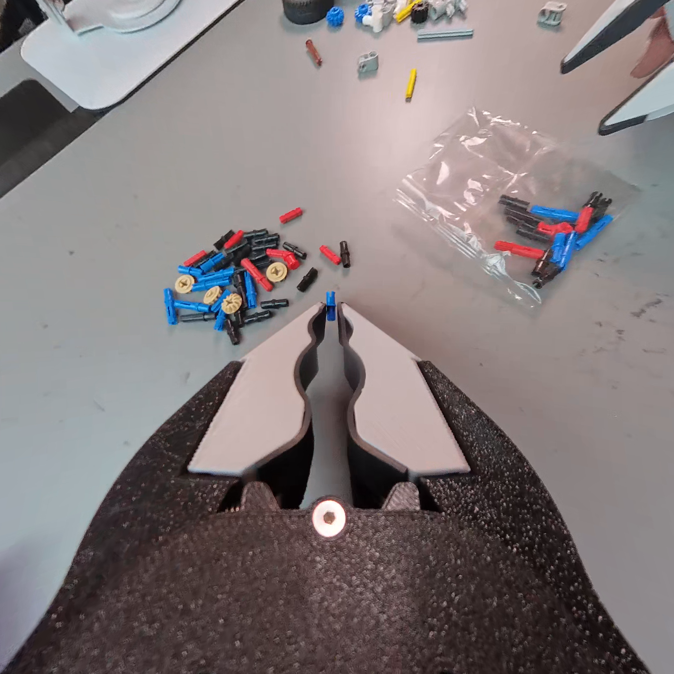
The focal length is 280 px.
[INFO] lens-to-spot at pixel (636, 555) distance (inches): 4.6
[INFO] range to the spot at pixel (635, 500) (inches): 4.8
[INFO] distance from the spot at pixel (95, 198) to the spot at pixel (17, 419) (inches): 6.4
[INFO] the spot at pixel (17, 419) distance from viewpoint (inches): 6.8
[INFO] the spot at pixel (351, 214) depth from viewpoint (inches): 7.1
